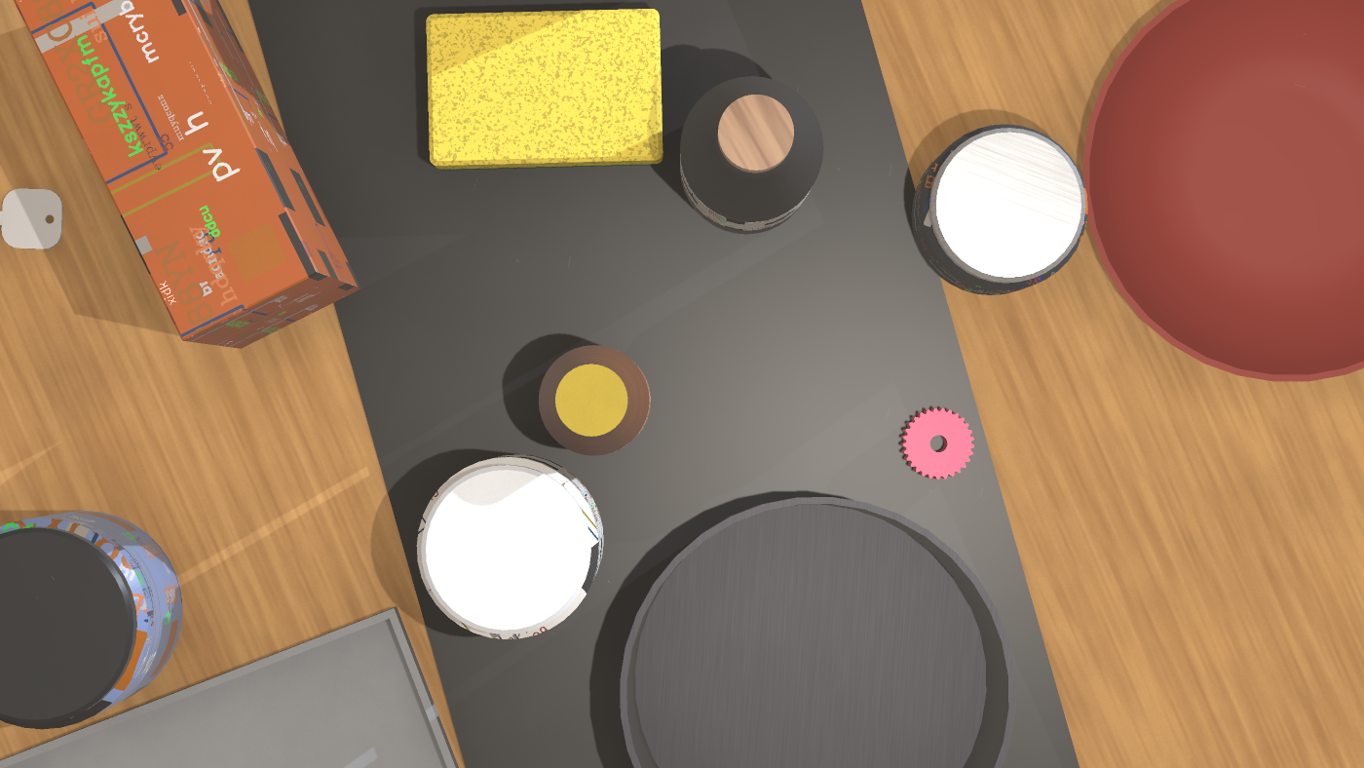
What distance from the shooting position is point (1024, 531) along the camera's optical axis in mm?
1781

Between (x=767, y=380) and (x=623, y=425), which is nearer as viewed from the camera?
(x=623, y=425)

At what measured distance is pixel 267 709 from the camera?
1.774 metres

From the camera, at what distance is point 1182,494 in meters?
1.781

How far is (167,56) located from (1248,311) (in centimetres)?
51.3

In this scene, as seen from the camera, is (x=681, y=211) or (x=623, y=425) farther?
(x=681, y=211)

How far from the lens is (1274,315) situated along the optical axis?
177.1 cm

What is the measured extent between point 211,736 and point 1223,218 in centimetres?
51.4

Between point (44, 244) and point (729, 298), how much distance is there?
0.311 meters

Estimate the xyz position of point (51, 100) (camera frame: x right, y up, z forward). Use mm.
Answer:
(-286, 128, 1782)

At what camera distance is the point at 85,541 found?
1.641 meters

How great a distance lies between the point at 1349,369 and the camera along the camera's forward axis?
1.743m

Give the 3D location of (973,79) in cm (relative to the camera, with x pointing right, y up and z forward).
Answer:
(13.2, 13.8, 178.2)

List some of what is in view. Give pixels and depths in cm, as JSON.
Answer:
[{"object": "bottle", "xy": [749, 154], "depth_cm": 154.8}]

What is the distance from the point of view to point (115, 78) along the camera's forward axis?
61.76 inches

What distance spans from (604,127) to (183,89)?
0.240 meters

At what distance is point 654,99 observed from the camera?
174.3 cm
